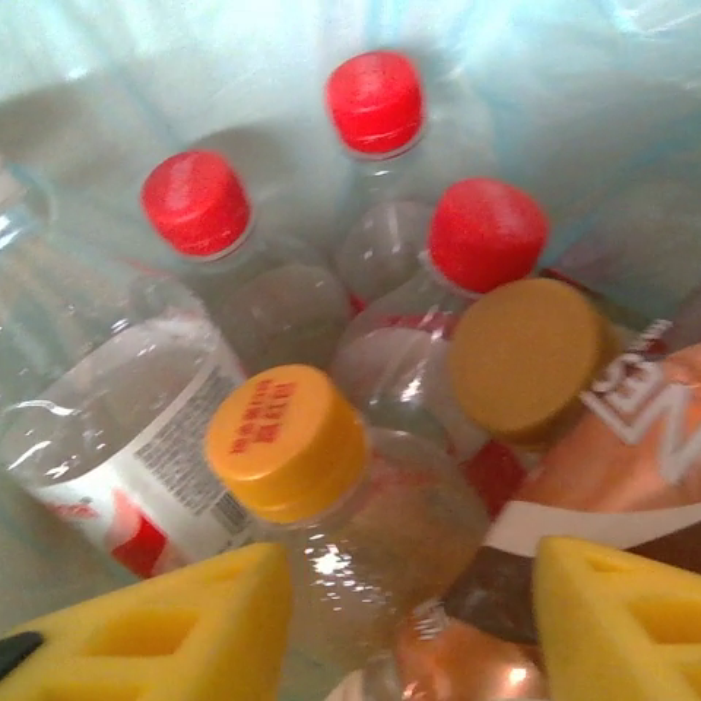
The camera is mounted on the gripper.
My fingers reach the larger white-capped bottle at [86, 365] once I move 77 mm to the left, 9 mm up and 55 mm forward.
